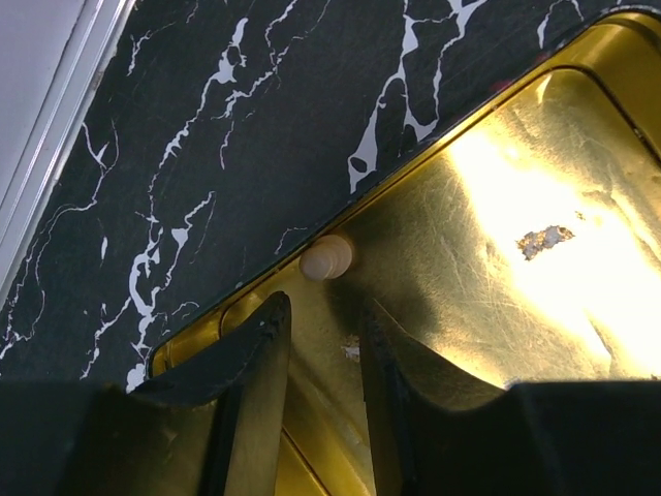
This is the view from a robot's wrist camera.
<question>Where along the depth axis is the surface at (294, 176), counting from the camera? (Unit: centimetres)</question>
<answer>Close to 17.7 cm.</answer>
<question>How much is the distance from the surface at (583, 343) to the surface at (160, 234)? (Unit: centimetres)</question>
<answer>17.2 cm or so.</answer>
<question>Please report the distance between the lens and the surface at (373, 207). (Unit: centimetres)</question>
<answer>That's 16.9 cm.</answer>
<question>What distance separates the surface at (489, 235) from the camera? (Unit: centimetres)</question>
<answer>I'd say 16.0 cm.</answer>
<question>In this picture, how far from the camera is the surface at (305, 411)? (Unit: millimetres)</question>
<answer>Around 183 mm.</answer>
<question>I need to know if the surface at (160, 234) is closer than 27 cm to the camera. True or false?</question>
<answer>True</answer>
